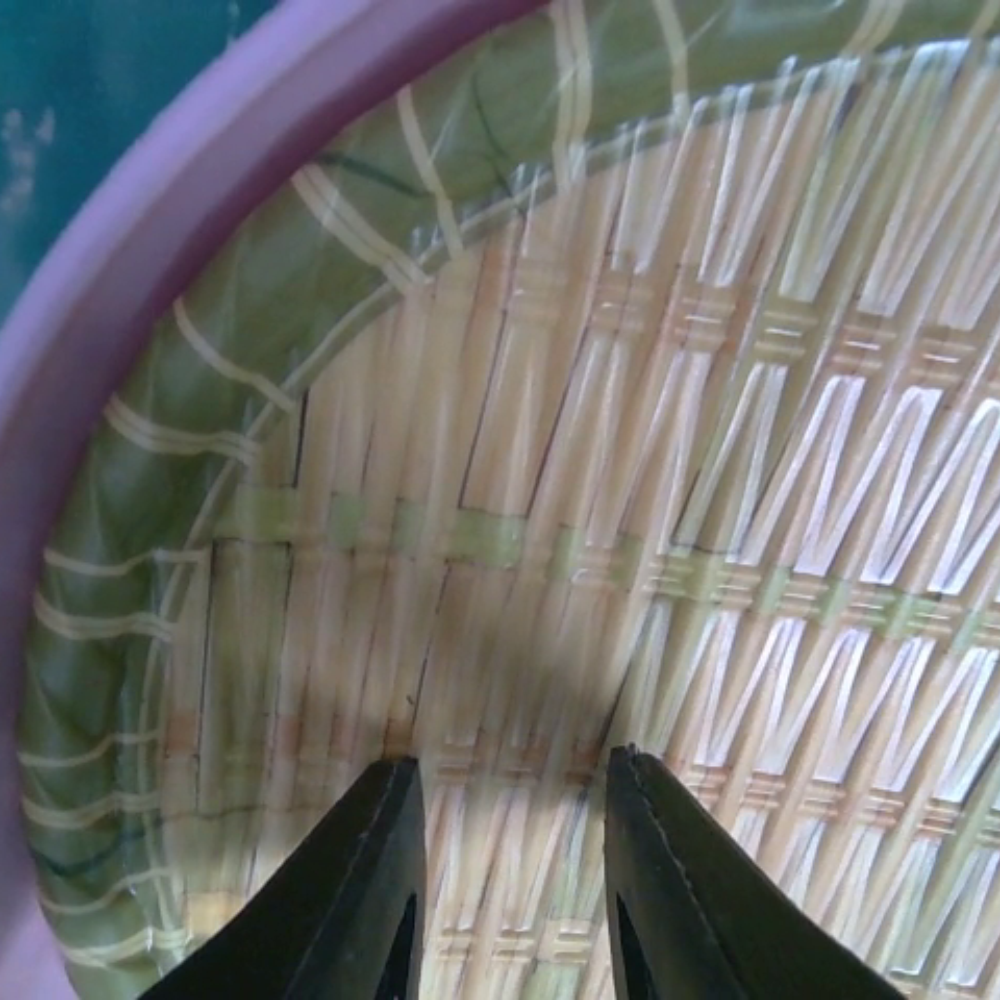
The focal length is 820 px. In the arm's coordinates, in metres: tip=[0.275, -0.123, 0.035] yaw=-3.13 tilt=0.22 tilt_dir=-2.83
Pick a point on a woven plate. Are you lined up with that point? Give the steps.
Woven plate: pixel (732, 438)
Spot straight below the gripper: (514, 802)
Gap right in the image ≈ 0.023 m
Gap up in the image ≈ 0.043 m
Image right, in the arm's axes = (cos(yaw), sin(yaw)) = (cos(-3.13), sin(-3.13)) = (-1.000, -0.012)
Image up, in the arm's axes = (-sin(yaw), cos(yaw)) = (0.012, -1.000)
Move = gap right × image right + gap up × image up = 0.023 × (-1.000, -0.012) + 0.043 × (0.012, -1.000) = (-0.022, -0.043) m
Target = tip + move = (0.275, -0.123) + (-0.022, -0.043) = (0.253, -0.166) m
Length of the move = √((-0.022)² + (-0.043)²) = 0.048 m
Lined up (within 0.02 m)? 0.048 ≥ 0.02, so no
